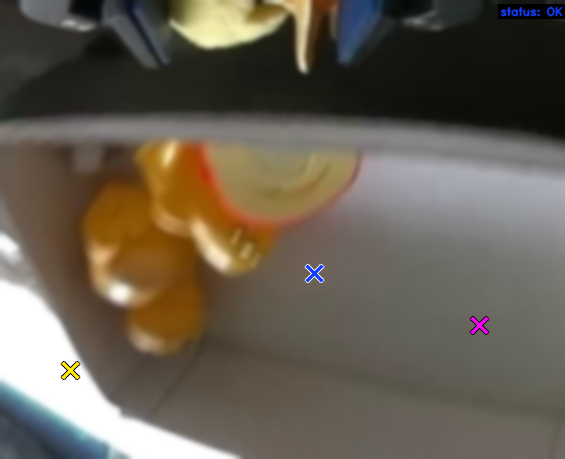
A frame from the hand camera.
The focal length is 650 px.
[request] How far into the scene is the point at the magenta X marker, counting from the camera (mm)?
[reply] Roughly 282 millimeters.
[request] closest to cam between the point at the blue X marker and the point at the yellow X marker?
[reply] The point at the blue X marker.
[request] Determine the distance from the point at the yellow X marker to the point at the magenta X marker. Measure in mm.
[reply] Roughly 380 millimeters.
